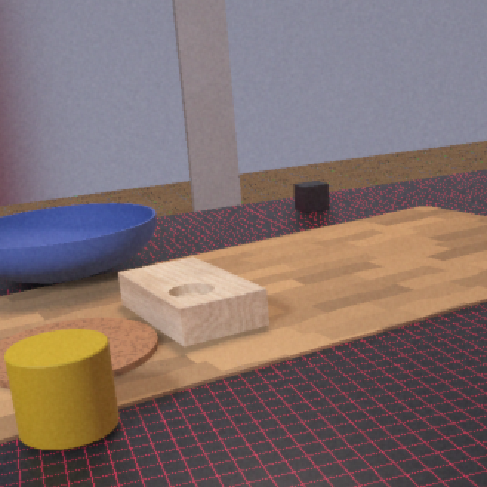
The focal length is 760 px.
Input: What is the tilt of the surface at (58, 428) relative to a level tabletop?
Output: 90°
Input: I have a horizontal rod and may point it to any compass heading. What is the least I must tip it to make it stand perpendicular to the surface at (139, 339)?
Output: 90°
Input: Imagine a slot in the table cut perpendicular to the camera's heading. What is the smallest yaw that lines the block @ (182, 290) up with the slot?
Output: 61°
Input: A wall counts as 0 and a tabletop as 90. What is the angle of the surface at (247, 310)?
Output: 0°
